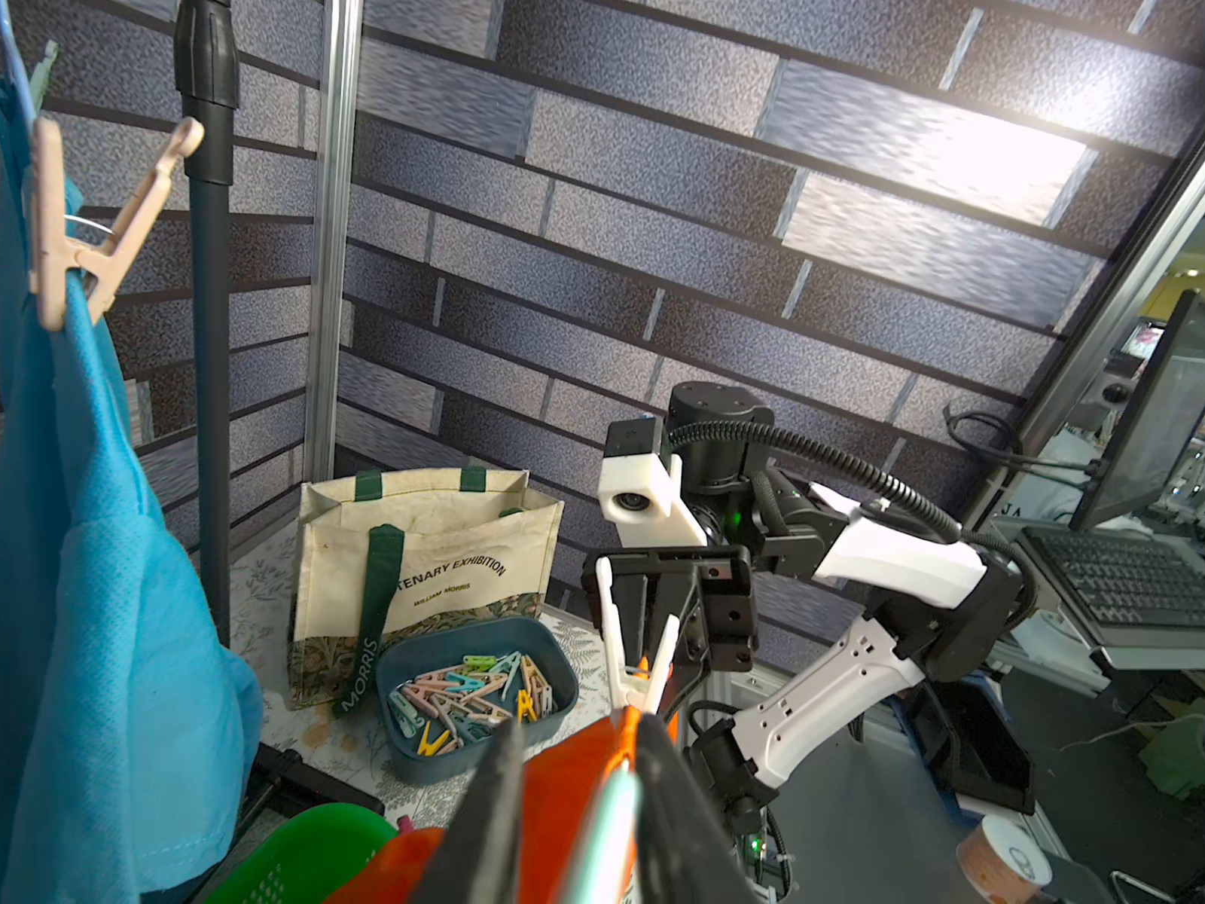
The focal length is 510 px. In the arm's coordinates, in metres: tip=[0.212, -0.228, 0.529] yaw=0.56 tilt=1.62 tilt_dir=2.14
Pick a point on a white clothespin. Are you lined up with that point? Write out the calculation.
White clothespin: at (59, 252)
Spot straight below the gripper: (558, 787)
Offset right in the image ~ -0.170 m
Offset up in the image ~ 0.101 m
Image right, in the arm's axes = (cos(yaw), sin(yaw)) = (cos(0.56), sin(0.56)) = (0.847, 0.531)
Image up, in the arm's axes = (-sin(yaw), cos(yaw)) = (-0.531, 0.847)
Move = offset right * image right + offset up * image up = -0.170 * (0.847, 0.531) + 0.101 * (-0.531, 0.847) = (-0.198, -0.005) m
Target = tip + move = (0.212, -0.228) + (-0.198, -0.005) = (0.014, -0.233) m
Distance to move = sqrt((-0.198)**2 + (-0.005)**2) = 0.198 m
Lined up (within 0.02 m)? 0.198 >= 0.02, so no
